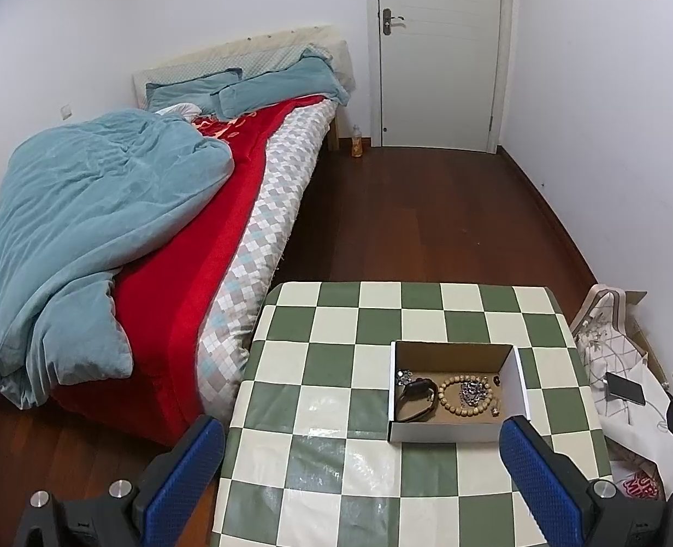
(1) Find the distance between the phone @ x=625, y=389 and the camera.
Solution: 23.3 inches
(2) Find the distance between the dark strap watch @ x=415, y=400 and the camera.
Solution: 17.0 inches
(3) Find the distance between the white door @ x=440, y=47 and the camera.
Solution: 68.0 inches
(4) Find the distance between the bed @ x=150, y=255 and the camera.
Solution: 26.0 inches
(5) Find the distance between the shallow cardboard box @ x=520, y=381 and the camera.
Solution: 14.4 inches
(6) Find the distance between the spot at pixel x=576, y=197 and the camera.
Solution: 47.7 inches
